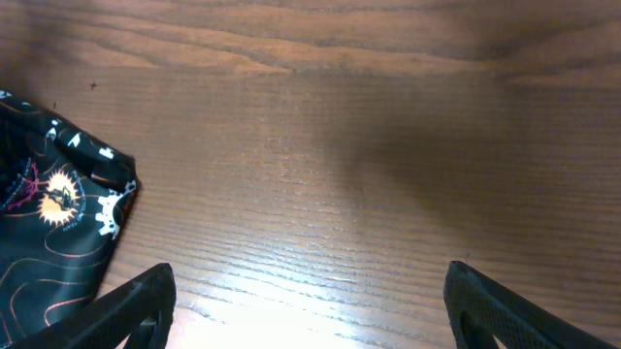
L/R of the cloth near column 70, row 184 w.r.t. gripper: left
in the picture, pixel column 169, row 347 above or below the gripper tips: below
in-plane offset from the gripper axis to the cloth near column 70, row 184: 17 cm to the left, 3 cm down
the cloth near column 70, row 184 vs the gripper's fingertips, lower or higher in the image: higher
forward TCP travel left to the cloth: 13 cm
